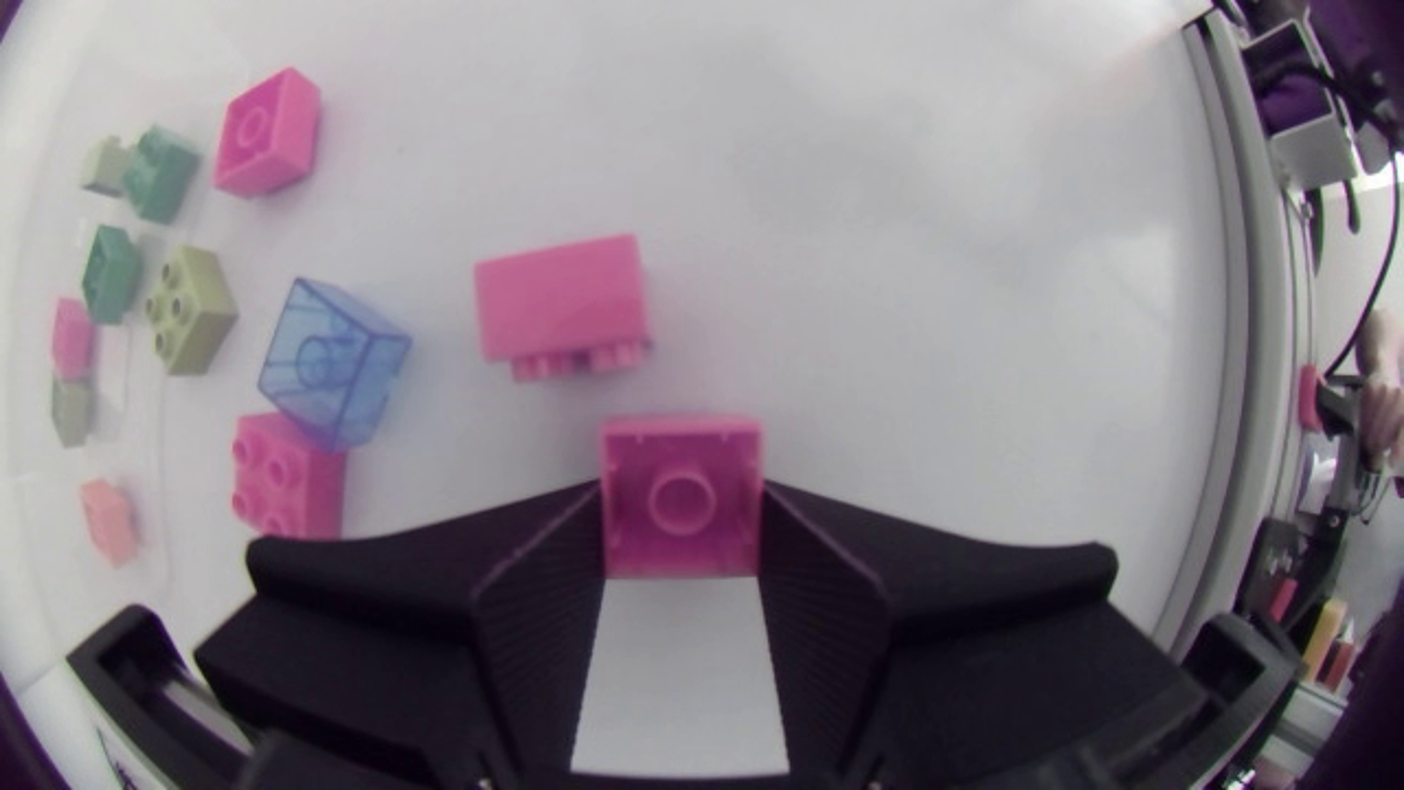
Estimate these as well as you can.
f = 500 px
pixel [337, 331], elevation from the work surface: 2 cm
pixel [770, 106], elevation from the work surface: 0 cm
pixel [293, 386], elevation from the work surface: 2 cm
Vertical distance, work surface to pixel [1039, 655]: 8 cm
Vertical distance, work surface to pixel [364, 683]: 8 cm
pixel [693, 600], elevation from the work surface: 0 cm
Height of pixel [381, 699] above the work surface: 8 cm
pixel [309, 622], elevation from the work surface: 8 cm
